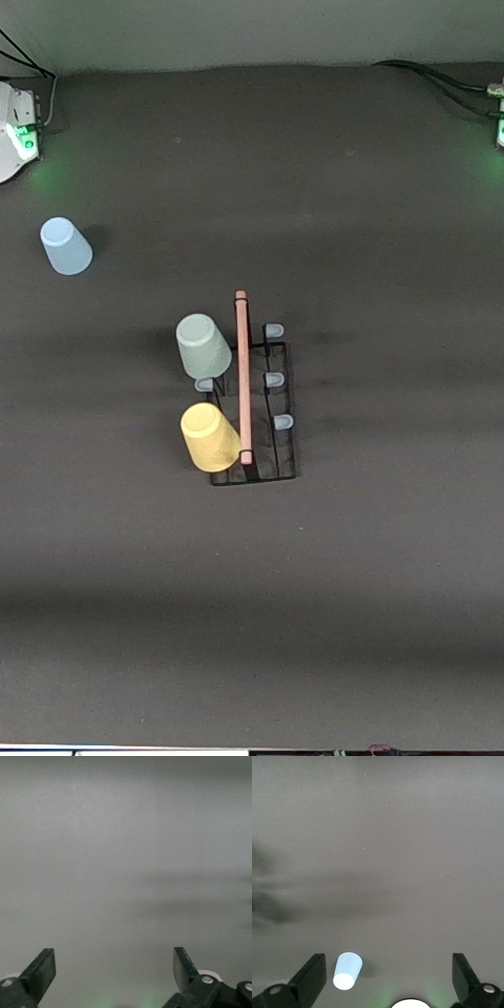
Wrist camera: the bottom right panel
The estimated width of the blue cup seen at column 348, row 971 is 7 centimetres.
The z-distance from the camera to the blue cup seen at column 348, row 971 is 59 centimetres.
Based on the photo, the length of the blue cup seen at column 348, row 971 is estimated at 11 centimetres.
